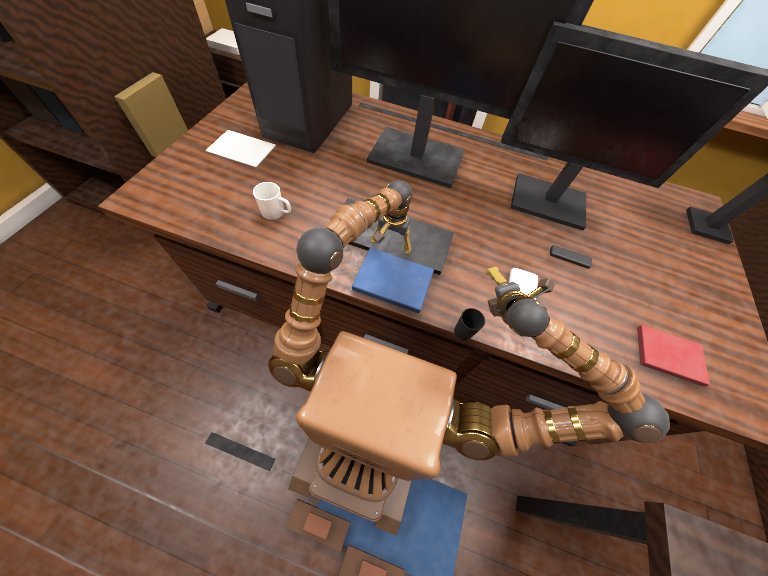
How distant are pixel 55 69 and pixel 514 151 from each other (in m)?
1.826

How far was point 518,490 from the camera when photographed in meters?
1.413

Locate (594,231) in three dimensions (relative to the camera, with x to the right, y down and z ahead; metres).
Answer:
(0.797, -0.214, 1.181)

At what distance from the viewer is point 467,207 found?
118.8 centimetres

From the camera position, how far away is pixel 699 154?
2.018m

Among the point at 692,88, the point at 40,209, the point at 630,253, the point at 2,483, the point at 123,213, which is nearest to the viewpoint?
the point at 692,88

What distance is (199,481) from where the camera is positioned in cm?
132.9

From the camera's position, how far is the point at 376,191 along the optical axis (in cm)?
119.0

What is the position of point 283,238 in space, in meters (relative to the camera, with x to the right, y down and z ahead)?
(-0.335, -0.165, 1.039)

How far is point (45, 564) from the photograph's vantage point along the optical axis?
3.807 feet

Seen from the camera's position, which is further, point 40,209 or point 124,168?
point 40,209

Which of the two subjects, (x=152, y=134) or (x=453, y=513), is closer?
(x=453, y=513)

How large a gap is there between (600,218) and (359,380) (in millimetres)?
1144

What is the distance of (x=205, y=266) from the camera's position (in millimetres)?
1245

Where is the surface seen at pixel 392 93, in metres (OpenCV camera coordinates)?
(0.061, -1.404, 2.251)

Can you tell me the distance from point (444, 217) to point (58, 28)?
5.095 ft

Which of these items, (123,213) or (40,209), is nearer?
(123,213)

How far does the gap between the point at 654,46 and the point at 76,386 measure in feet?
8.157

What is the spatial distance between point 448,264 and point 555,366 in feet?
1.429

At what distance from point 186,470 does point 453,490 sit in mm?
1164

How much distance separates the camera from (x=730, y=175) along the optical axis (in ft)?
6.739

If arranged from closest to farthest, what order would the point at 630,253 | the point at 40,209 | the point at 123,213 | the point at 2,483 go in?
the point at 123,213 < the point at 630,253 < the point at 2,483 < the point at 40,209

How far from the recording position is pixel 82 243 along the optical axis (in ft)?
6.152
